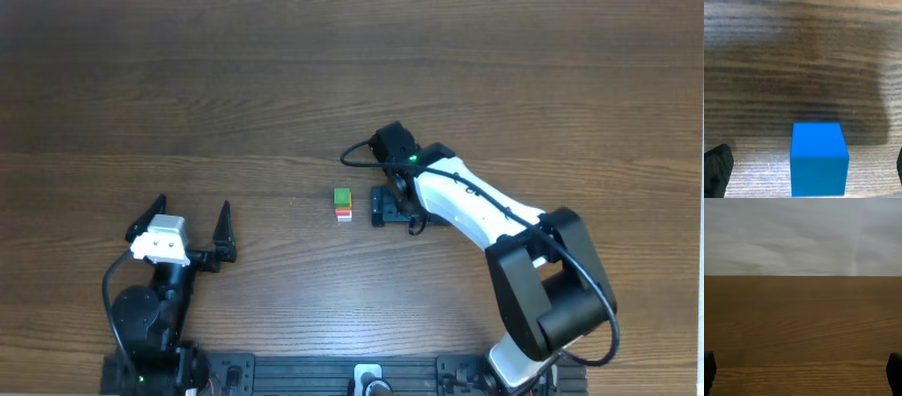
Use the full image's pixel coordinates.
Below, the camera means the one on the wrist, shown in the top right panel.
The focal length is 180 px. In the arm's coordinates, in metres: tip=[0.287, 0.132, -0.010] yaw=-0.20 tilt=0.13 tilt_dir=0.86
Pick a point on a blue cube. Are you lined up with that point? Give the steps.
Blue cube: pixel (819, 157)
Spot straight below the gripper: (814, 156)
Offset right in the picture ~ 0.001 m
Offset up in the picture ~ 0.016 m
Picture right, in the arm's axes = (cos(yaw), sin(yaw)) = (cos(-0.20), sin(-0.20)) = (0.980, -0.199)
Picture up, in the arm's axes = (-sin(yaw), cos(yaw)) = (0.199, 0.980)
Move = offset right * picture right + offset up * picture up = 0.001 * (0.980, -0.199) + 0.016 * (0.199, 0.980) = (0.004, 0.015) m
Target = tip + move = (0.287, 0.132) + (0.004, 0.015) = (0.291, 0.147) m
Length of the move = sqrt(0.004**2 + 0.015**2) = 0.016 m
Lined up (within 0.02 m)? 0.016 < 0.02, so yes
